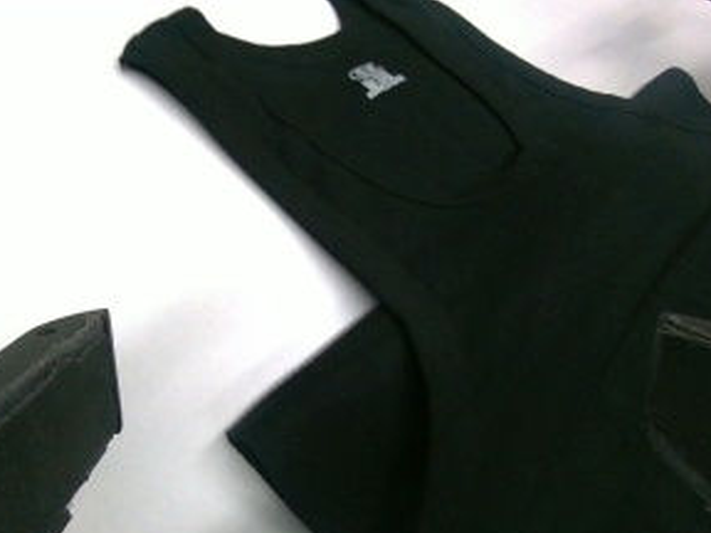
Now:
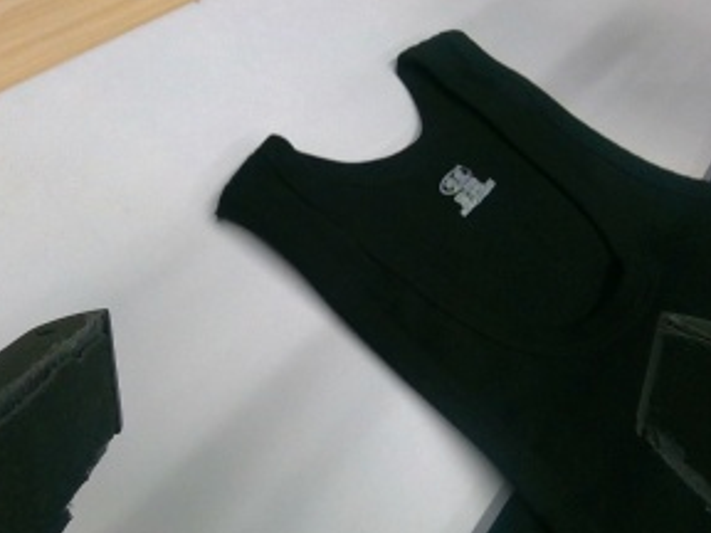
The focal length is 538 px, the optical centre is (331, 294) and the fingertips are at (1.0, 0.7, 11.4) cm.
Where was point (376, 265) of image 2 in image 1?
[272, 118]
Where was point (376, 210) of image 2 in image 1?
[281, 80]
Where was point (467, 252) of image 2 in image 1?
[368, 123]
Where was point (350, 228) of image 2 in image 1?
[251, 88]
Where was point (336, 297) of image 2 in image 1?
[226, 135]
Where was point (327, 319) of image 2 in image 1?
[214, 153]
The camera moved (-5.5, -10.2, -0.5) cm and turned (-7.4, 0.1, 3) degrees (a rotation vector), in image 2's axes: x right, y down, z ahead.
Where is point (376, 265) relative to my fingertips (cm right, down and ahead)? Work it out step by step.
In image 1: (272, 118)
Lens distortion: small
With the camera's turn undone = (272, 118) rotated by (7.4, -0.1, -3) degrees = (256, 41)
Shift in y = 41 − 265 = -224 px
Pixels from centre = 41 − 294 = -253 px
Depth = (focal length × move down − pixels from centre × move ahead) ÷ shift = (538 × (-10.2) − (-253) × (-0.5)) ÷ (-224) = (-5487.6 − 126.5) ÷ (-224) = -5614.1 ÷ (-224) = 25.1 cm
Right of the camera = (x − centre x) × depth ÷ focal length = (376 − 331) × 25.1 ÷ 538 = 2.1 cm
Down from the camera = (y − centre y) × depth ÷ focal length = (265 − 294) × 25.1 ÷ 538 = -1.4 cm
Offset = (right, down, depth) − fingertips = (2.1, -1.4, 25.1) − (1.0, 0.7, 11.4) = (1.1, -2.1, 13.7) cm
Between the fingers? no
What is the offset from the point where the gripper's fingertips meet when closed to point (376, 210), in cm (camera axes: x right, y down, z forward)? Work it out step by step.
In image 1: (281, 80)
Lens distortion: small
With the camera's turn undone = (281, 80) rotated by (7.4, -0.1, -3) degrees = (263, -2)
Shift in y = -2 − 210 = -212 px
Pixels from centre = -2 − 294 = -296 px
Depth = (focal length × move down − pixels from centre × move ahead) ÷ shift = (538 × (-10.2) − (-296) × (-0.5)) ÷ (-212) = (-5487.6 − 148) ÷ (-212) = -5635.6 ÷ (-212) = 26.6 cm
Right of the camera = (x − centre x) × depth ÷ focal length = (376 − 331) × 26.6 ÷ 538 = 2.2 cm
Down from the camera = (y − centre y) × depth ÷ focal length = (210 − 294) × 26.6 ÷ 538 = -4.2 cm
Offset = (right, down, depth) − fingertips = (2.2, -4.2, 26.6) − (1.0, 0.7, 11.4) = (1.2, -4.9, 15.2) cm
Between the fingers? no
